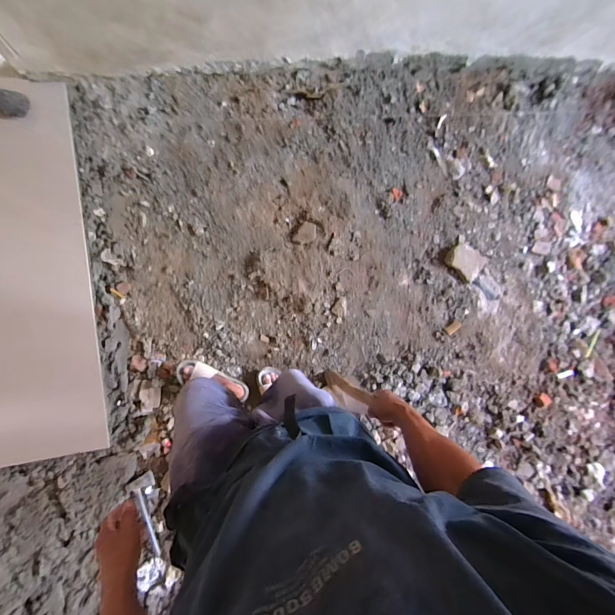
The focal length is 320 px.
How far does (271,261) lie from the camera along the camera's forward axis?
127.5 centimetres

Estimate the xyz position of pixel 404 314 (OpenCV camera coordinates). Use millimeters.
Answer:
(410, 31, 1373)

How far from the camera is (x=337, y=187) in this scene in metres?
1.343

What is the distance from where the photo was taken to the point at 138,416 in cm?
117.1

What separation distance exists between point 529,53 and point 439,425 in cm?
164.0

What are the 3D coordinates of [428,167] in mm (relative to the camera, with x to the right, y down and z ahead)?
(531, -615, 1429)

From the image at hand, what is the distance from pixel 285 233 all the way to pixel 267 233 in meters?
0.077

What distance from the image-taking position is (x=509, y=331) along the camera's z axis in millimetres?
1426

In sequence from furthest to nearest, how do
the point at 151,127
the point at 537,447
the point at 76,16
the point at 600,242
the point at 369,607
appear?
the point at 600,242, the point at 537,447, the point at 151,127, the point at 76,16, the point at 369,607

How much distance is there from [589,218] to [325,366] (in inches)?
56.65

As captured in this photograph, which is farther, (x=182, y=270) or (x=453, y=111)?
(x=453, y=111)

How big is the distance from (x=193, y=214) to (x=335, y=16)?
0.826 metres

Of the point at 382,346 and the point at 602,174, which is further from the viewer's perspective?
the point at 602,174

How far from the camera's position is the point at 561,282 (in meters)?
1.501

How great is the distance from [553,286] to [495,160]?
2.069ft

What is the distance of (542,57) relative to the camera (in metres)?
1.456

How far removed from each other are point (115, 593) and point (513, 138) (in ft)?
6.631

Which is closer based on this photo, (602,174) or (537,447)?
(537,447)

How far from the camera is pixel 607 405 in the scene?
1.451 metres

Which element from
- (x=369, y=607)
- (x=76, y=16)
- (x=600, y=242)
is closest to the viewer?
(x=369, y=607)

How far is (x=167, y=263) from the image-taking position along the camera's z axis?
1234mm

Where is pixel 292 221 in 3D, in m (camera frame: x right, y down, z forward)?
(-0.067, -0.355, 1.319)

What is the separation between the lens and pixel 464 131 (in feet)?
4.823
